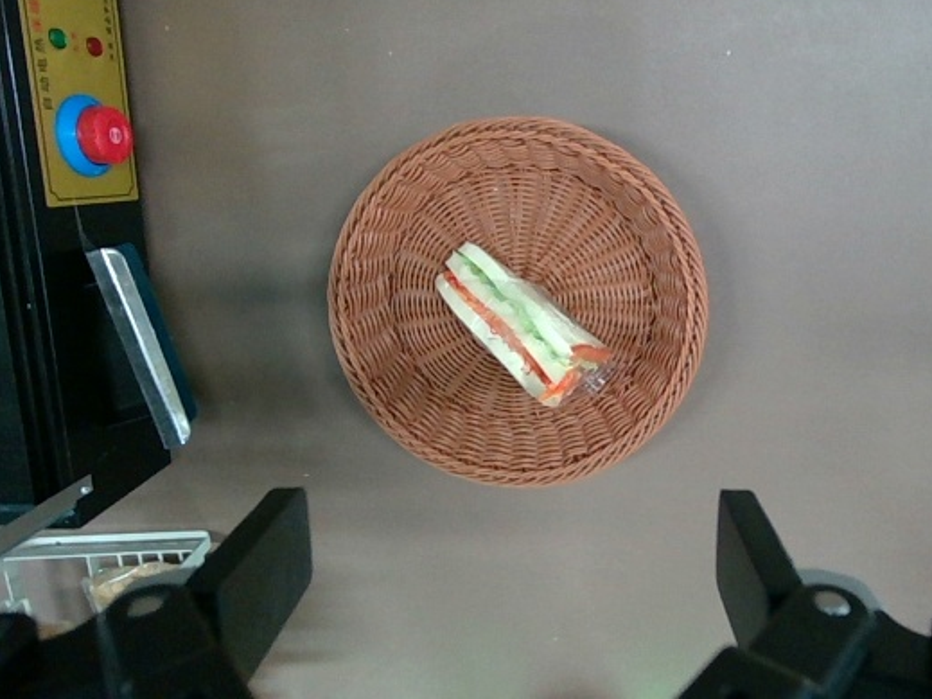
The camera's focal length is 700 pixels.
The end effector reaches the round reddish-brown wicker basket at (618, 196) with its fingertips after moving 5 centimeters right, 5 centimeters up and 39 centimeters forward.
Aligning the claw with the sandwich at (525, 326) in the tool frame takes 2 centimeters left and 4 centimeters down.
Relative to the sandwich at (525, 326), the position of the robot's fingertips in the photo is lower.
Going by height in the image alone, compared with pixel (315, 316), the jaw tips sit lower.
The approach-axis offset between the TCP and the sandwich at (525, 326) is 33 centimeters.
